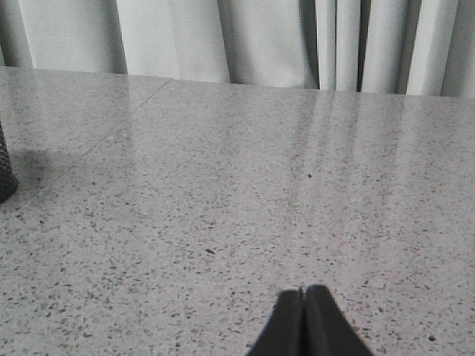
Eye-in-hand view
how far left or right do the fingers have to go to be in line with the bucket at 6,164
Answer in inches. Count right as positive.
-7.6

How far forward along the tool axis does the bucket at 6,164 sit relative to the gripper's fingertips (inches)?
7.7

